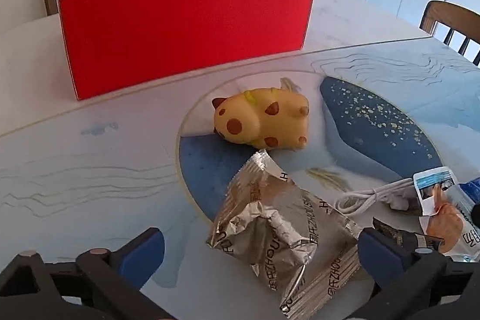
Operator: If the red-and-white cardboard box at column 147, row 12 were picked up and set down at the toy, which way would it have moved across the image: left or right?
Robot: right
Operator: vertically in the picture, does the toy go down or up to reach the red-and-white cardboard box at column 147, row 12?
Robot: up
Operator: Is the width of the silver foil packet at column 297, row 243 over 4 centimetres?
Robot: Yep.
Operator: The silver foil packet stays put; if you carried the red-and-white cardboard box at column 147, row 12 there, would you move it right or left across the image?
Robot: right
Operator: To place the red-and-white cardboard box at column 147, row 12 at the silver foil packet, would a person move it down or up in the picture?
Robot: down
